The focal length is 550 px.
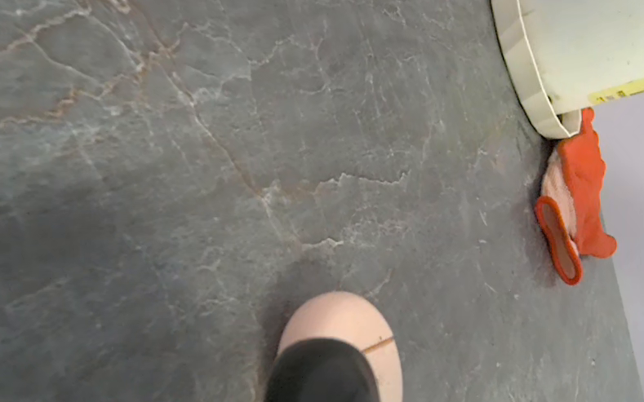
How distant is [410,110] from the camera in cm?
27.2

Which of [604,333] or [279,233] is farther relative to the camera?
[604,333]

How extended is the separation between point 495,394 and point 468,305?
0.046 metres

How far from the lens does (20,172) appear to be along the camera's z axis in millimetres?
115

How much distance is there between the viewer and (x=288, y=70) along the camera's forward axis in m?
0.198

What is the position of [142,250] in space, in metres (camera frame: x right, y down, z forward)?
(-0.044, 0.012, 0.134)

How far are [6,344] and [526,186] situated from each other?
1.183 ft

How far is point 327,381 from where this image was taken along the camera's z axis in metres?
0.087

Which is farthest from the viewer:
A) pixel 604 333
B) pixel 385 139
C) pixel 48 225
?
pixel 604 333

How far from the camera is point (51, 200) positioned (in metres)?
0.119

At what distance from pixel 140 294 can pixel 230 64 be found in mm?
77

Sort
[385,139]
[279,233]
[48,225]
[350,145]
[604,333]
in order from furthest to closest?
[604,333], [385,139], [350,145], [279,233], [48,225]

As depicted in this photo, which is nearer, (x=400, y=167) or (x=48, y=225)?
(x=48, y=225)

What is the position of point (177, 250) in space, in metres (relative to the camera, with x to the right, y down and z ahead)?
(-0.038, 0.012, 0.143)

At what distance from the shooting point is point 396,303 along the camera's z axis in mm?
224

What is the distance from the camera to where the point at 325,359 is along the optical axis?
91mm

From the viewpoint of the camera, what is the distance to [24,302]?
109mm

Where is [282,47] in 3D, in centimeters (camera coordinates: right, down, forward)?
(-1.4, -5.1, 19.9)

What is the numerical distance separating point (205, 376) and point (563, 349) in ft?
1.072

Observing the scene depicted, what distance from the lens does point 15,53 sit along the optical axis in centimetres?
12.0

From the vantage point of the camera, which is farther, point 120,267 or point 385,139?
point 385,139

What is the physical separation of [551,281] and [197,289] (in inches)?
12.86

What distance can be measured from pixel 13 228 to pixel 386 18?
20.6 cm
